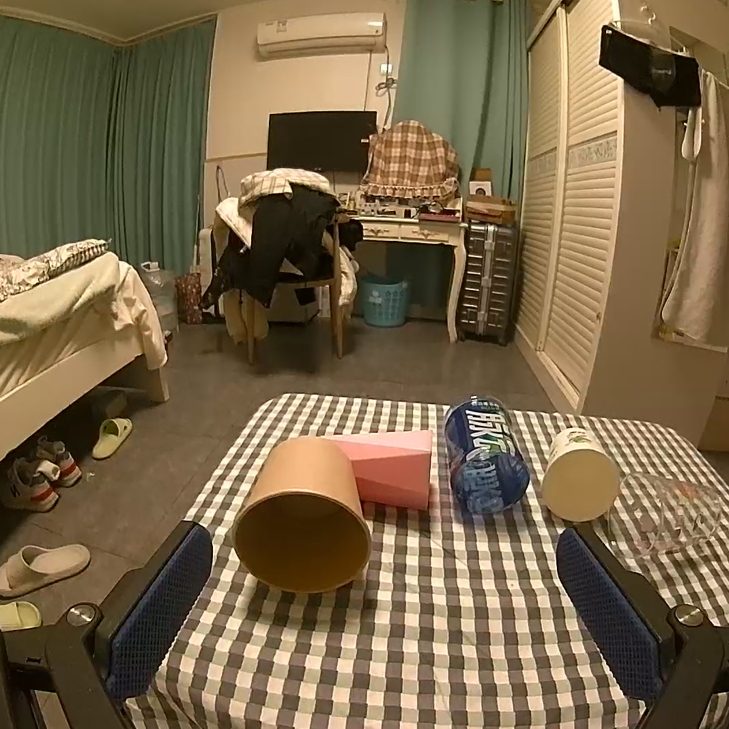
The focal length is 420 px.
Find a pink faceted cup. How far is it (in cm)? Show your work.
Location: (396, 469)
Endpoints: (378, 432), (382, 504)
Size in the image = sqrt((382 - 378)^2 + (504 - 432)^2) = 72 px
True size: about 5.9 cm
Depth = focal length * true size / size in the image = 420 * 5.9 / 72 = 34.4 cm
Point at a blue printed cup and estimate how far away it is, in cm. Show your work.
Location: (484, 462)
Endpoints: (449, 468), (516, 444)
Size in the image = sqrt((516 - 449)^2 + (468 - 444)^2) = 71 px
True size: about 5.8 cm
Depth = focal length * true size / size in the image = 420 * 5.8 / 71 = 34.3 cm
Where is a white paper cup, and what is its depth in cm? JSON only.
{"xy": [580, 479], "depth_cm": 32.5}
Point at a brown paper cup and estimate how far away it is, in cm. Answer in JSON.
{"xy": [300, 517], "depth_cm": 31.3}
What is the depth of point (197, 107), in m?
2.325
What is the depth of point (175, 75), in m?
2.186
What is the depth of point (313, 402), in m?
0.519
